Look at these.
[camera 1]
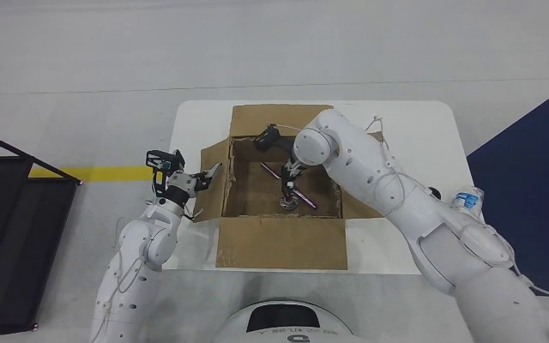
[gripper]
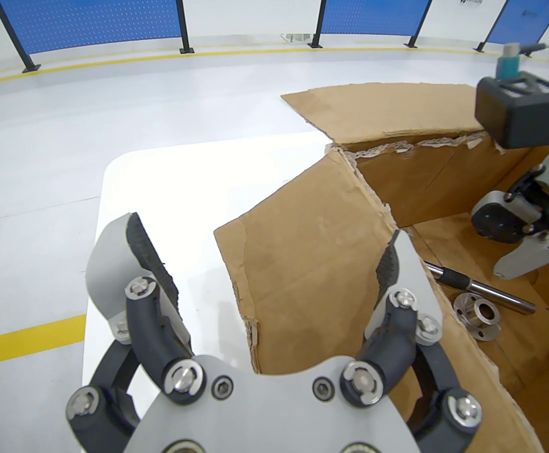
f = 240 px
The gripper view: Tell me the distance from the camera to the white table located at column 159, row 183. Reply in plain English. 34.6 cm, roughly.
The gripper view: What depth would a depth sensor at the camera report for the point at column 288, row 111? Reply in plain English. 172.2 cm, roughly.
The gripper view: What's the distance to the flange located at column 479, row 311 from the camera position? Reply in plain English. 25.7 cm.
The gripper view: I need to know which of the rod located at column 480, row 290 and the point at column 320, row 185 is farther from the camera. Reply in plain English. It's the rod located at column 480, row 290.
